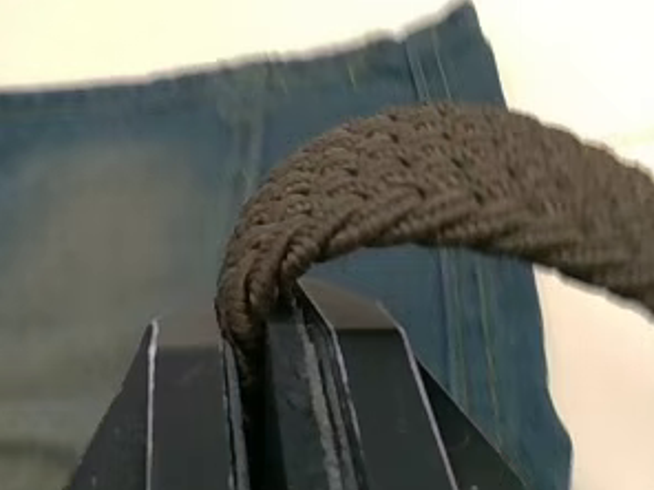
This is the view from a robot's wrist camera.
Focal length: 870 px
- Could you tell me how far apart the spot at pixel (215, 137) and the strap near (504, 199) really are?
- Approximately 23.9 centimetres.
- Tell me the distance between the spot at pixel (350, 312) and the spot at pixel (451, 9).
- Approximately 26.8 centimetres.
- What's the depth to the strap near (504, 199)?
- Approximately 7.8 centimetres.
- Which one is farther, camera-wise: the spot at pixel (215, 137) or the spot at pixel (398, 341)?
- The spot at pixel (215, 137).
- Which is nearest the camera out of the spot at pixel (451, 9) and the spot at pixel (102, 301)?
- The spot at pixel (102, 301).
